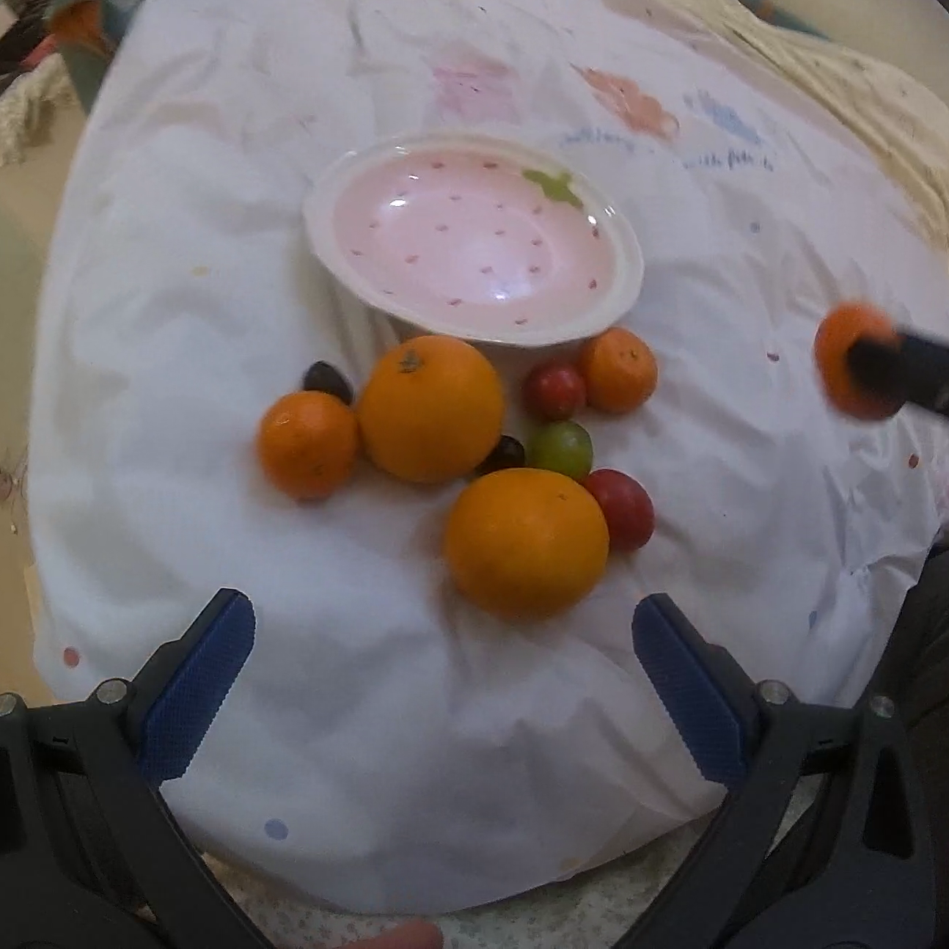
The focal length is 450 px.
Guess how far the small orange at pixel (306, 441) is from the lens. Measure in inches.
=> About 6.6 inches
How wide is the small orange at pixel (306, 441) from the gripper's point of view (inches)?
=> About 1.6 inches
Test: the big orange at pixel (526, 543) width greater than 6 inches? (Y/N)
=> N
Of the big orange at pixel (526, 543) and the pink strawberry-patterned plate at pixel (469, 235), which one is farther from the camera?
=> The pink strawberry-patterned plate
